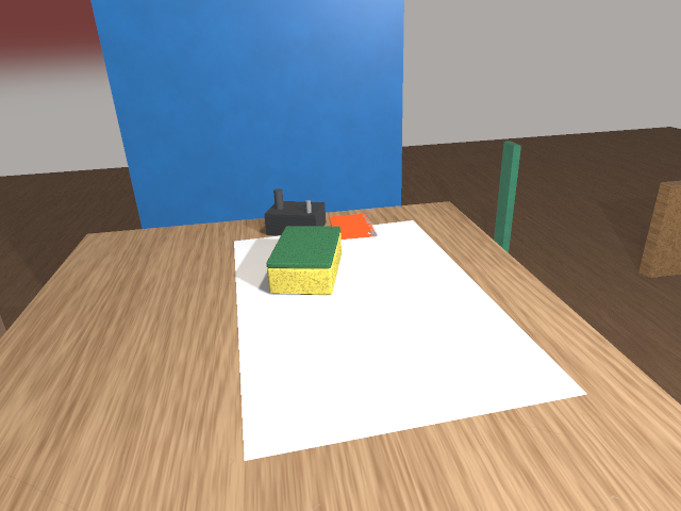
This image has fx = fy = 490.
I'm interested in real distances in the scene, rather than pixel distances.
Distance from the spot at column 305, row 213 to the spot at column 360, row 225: 0.08 m
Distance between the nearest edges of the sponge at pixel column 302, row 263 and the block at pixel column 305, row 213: 0.05 m
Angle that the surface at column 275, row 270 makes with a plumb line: 0°
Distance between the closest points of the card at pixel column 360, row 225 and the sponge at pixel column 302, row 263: 0.04 m
